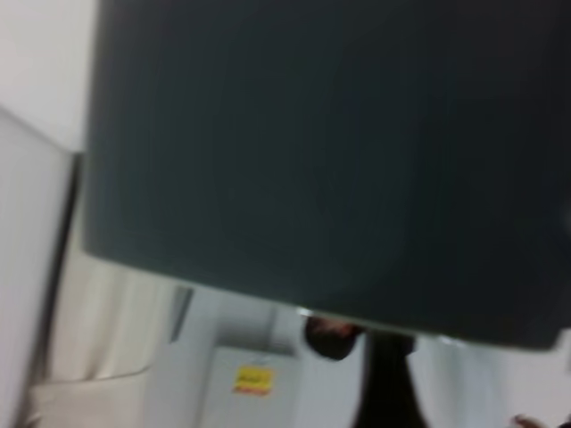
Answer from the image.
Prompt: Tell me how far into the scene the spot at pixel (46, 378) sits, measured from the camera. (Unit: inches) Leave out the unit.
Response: 32.7

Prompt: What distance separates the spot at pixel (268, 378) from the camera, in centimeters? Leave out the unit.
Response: 314.3

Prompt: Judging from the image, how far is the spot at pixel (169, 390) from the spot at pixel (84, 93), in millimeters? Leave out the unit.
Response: 2986

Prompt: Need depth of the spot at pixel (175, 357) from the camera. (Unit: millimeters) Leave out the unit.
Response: 3156

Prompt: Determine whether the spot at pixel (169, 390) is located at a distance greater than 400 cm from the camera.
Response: no

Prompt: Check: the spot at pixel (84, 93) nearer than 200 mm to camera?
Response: no

